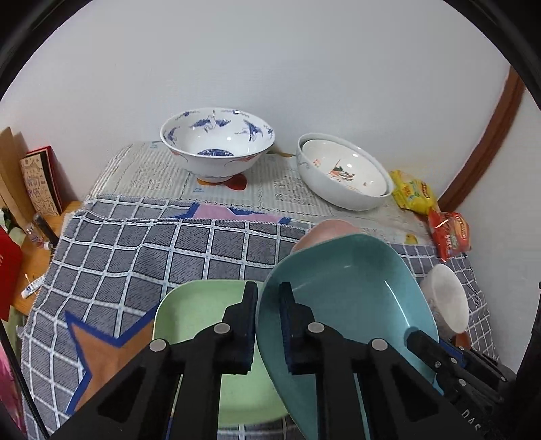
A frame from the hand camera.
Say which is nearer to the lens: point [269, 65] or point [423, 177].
point [269, 65]
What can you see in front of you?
I see a table with a dark patterned cloth, holding several dishes and a couple of shiny snack packets, with black gripper fingers in the foreground.
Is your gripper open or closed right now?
Mostly closed, with a small gap.
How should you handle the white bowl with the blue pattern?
Grip it gently by the rim and keep it level, as it may be breakable.
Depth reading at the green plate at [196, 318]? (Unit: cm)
19.3
